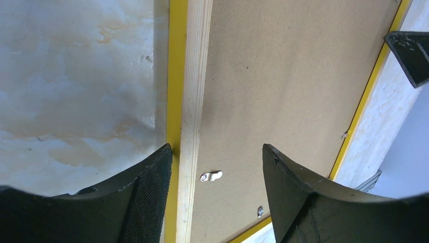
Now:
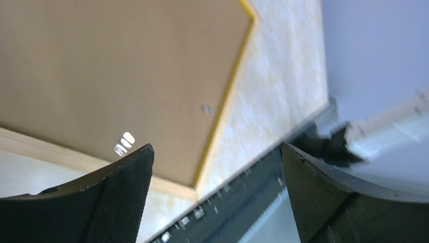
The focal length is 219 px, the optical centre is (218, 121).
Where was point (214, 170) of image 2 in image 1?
hidden
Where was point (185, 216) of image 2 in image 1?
out of view
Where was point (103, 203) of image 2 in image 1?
on the gripper
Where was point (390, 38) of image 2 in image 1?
out of view
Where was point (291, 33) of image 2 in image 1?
[388, 118]
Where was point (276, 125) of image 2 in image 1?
hidden
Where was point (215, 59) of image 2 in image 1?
[337, 142]
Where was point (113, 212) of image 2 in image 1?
on the gripper
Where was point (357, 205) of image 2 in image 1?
on the gripper
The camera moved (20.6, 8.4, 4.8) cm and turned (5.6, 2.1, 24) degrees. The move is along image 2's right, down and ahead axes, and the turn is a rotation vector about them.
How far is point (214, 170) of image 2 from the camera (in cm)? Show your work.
In image 1: hidden, so can't triangulate
Estimated depth ≈ 35.2 cm
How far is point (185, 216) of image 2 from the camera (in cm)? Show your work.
In image 1: out of view, so can't triangulate
Estimated depth ≈ 31.3 cm
